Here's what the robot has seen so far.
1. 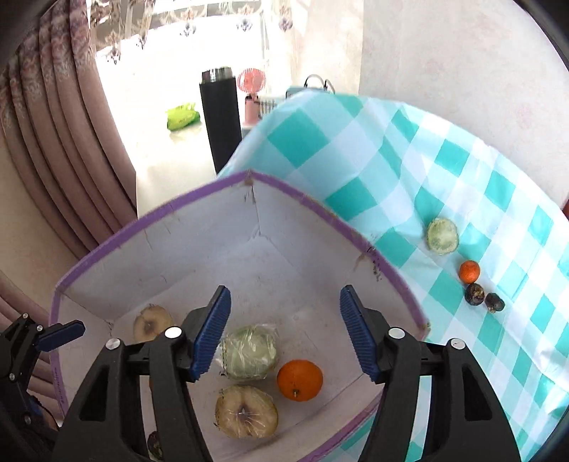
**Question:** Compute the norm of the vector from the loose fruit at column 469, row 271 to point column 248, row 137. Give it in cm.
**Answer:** roughly 38 centimetres

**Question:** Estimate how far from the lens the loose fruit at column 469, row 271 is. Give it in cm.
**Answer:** roughly 25 centimetres

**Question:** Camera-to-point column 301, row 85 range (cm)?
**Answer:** roughly 78 centimetres

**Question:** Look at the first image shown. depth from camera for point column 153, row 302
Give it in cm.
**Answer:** roughly 27 centimetres

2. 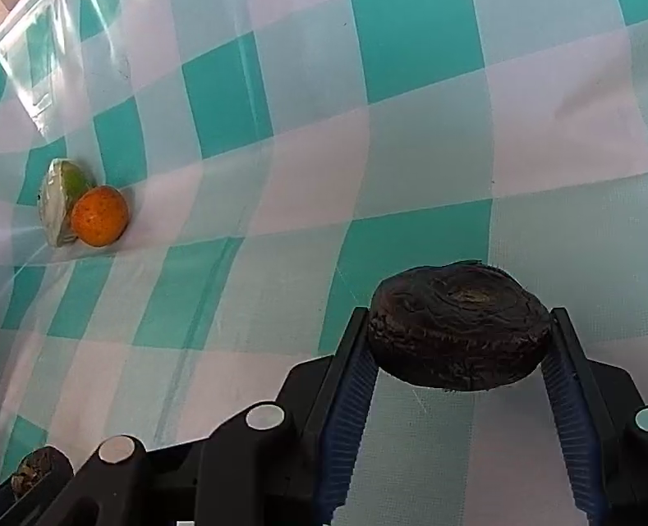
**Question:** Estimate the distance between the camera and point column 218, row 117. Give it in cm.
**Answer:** roughly 27 centimetres

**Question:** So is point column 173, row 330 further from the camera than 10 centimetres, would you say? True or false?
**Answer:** true

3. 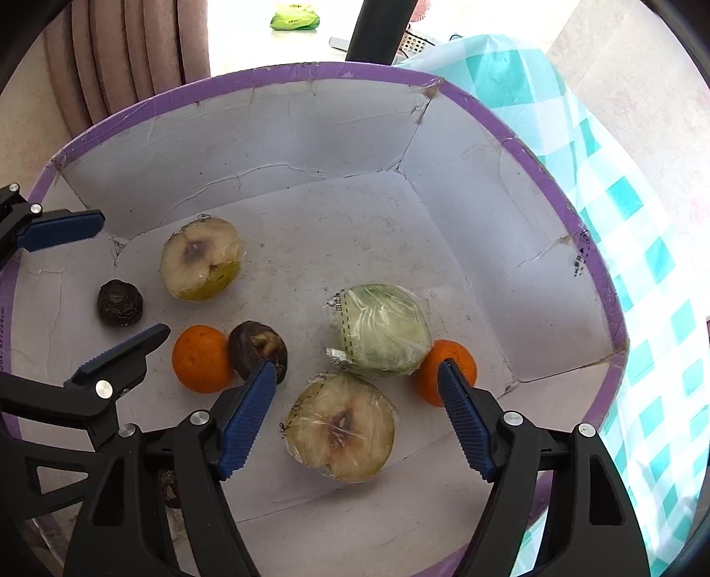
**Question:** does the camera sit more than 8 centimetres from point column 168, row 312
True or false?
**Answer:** true

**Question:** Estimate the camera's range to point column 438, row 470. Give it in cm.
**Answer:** roughly 13 centimetres

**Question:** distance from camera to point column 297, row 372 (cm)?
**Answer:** roughly 17 centimetres

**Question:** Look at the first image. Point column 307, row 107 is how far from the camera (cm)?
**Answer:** roughly 25 centimetres

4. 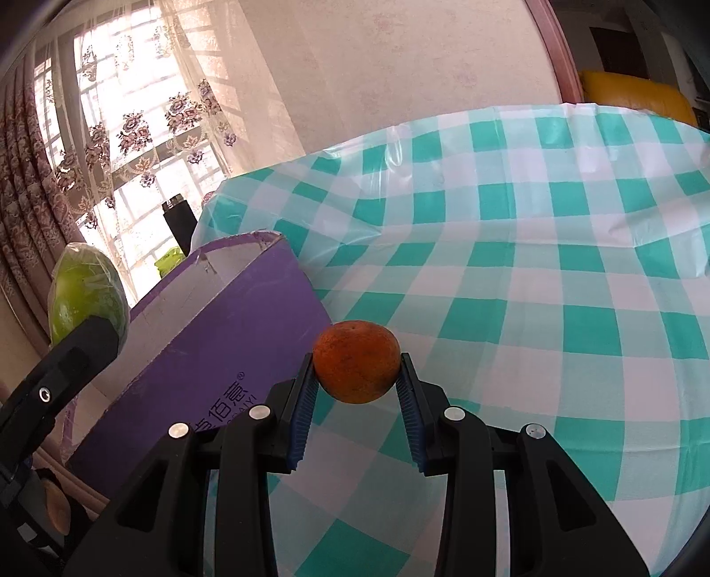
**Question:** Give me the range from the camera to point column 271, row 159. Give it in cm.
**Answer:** roughly 93 centimetres

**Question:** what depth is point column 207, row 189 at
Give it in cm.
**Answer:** roughly 117 centimetres

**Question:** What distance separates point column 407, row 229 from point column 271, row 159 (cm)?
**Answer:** roughly 77 centimetres

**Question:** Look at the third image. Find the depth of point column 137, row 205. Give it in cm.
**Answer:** roughly 16 centimetres

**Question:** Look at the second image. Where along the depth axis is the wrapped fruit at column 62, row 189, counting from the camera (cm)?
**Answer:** roughly 33 centimetres

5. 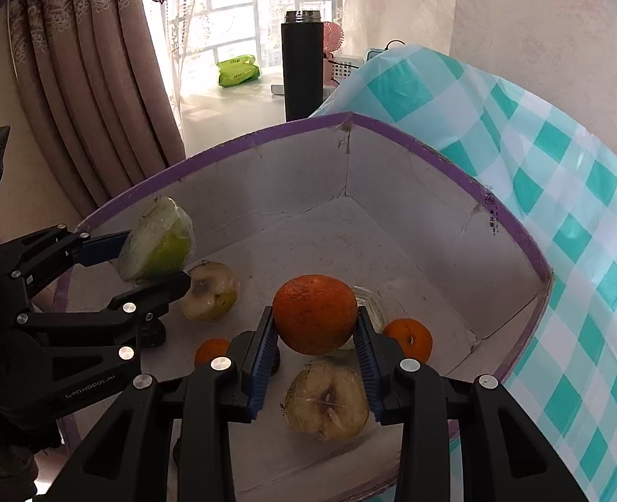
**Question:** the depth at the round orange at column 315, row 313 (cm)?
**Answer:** roughly 10 centimetres

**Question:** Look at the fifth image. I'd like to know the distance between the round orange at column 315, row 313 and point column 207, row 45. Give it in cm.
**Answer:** roughly 111 centimetres

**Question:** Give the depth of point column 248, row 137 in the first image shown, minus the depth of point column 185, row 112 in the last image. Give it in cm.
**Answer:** -29 centimetres

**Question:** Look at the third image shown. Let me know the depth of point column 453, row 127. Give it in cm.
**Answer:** roughly 18 centimetres

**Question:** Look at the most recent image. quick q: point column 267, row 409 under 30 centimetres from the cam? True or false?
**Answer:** true

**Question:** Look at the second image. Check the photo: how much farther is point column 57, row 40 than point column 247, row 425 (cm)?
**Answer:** roughly 27 centimetres

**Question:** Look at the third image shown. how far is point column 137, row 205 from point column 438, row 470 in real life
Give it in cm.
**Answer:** roughly 28 centimetres

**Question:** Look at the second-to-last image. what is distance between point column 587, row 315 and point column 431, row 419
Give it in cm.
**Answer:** roughly 21 centimetres

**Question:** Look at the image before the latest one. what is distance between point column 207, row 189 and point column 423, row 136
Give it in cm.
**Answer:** roughly 118 centimetres

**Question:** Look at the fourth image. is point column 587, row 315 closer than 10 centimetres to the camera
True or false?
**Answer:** false

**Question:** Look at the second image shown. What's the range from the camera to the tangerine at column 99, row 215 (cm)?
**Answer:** roughly 29 centimetres

